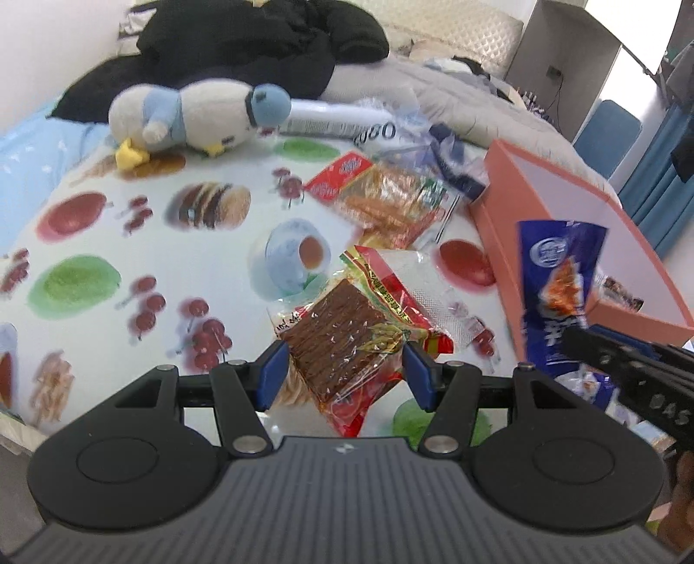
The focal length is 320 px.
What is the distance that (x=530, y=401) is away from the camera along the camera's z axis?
7.2cm

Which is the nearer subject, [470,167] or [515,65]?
[470,167]

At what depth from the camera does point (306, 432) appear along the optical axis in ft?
0.674

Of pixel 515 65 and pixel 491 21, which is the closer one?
pixel 491 21

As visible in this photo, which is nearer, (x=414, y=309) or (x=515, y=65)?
(x=414, y=309)

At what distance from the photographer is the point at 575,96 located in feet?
4.668

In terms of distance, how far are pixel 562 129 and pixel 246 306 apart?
2168 millimetres

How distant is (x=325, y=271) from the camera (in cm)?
32.4

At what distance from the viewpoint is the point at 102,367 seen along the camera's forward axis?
186mm

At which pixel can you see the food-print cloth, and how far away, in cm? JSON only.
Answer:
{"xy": [130, 243], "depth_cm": 28.1}

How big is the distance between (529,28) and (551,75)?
36.4cm

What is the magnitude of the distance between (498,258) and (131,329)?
40.9 centimetres

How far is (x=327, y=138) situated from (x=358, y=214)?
0.713 feet

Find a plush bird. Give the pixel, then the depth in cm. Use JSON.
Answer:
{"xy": [191, 117], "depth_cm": 35.2}

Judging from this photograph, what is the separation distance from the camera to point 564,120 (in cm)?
154.6

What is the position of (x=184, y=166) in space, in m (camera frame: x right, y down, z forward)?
(-0.226, -0.146, 0.394)

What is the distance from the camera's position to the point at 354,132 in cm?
52.9

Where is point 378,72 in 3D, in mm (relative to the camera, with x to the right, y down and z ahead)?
(72, -460, 645)

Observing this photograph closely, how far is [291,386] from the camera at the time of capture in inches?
8.93
